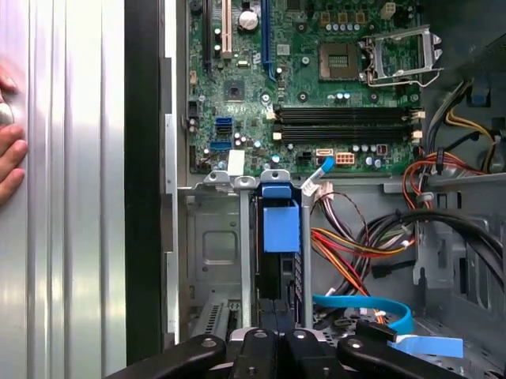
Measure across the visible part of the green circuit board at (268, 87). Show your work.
True size: about 23.9 cm
Edges: (188, 87), (417, 87)
Apparent size = 417 - 188 = 229 px
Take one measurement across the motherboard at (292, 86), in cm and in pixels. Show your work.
True size: about 24.2 cm
Edges: (188, 86), (420, 88)
Apparent size = sqrt((420 - 188)^2 + (88 - 86)^2) = 232 px
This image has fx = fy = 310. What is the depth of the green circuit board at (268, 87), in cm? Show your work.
Distance from the camera = focal length * true size / apparent size = 310 * 23.9 / 229 = 32.4 cm
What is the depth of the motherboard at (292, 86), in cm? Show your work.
Distance from the camera = focal length * true size / apparent size = 310 * 24.2 / 232 = 32.3 cm
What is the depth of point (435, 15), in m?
0.311
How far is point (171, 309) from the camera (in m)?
0.170
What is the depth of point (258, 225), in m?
0.185
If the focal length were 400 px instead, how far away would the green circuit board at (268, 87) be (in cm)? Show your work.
Distance from the camera = focal length * true size / apparent size = 400 * 23.9 / 229 = 41.7 cm
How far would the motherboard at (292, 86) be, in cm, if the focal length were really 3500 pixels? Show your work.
Distance from the camera = focal length * true size / apparent size = 3500 * 24.2 / 232 = 365.1 cm
